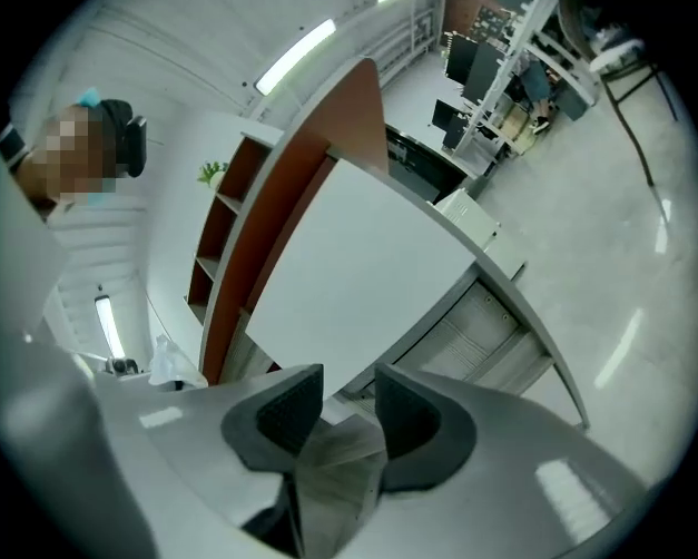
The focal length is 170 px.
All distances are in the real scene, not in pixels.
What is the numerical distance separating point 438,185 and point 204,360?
4.499 meters

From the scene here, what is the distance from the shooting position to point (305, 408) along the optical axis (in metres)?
0.080

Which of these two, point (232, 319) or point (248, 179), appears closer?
point (232, 319)

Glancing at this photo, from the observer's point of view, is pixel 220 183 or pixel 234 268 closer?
pixel 234 268

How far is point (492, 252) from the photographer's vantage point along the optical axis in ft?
2.096

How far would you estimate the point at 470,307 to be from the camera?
14.8cm

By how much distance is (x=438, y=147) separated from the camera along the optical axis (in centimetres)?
258.1

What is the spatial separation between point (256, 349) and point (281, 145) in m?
0.236

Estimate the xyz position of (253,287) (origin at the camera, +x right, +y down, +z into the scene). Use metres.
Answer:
(-0.119, 0.011, 0.190)

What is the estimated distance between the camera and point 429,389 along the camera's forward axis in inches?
2.53

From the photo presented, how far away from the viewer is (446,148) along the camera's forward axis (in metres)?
2.408

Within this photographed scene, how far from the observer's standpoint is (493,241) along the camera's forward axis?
62.4 cm

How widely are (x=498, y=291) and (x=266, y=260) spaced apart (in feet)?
0.787

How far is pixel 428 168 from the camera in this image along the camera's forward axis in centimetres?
308.1

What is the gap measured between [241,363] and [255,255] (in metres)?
0.182

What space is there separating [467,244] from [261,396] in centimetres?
16.2

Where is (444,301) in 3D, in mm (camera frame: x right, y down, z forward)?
(87, 20, 140)

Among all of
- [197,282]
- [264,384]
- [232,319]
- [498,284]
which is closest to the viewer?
[264,384]

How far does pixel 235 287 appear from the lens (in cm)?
16.2

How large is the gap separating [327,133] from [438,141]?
4.003 meters

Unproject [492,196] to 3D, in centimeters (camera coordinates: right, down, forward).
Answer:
(198.7, -113.8, 175.3)

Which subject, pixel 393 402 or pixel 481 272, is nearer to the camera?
pixel 393 402

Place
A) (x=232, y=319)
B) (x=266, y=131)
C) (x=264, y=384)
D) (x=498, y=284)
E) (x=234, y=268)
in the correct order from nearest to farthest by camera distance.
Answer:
(x=264, y=384) < (x=498, y=284) < (x=234, y=268) < (x=232, y=319) < (x=266, y=131)
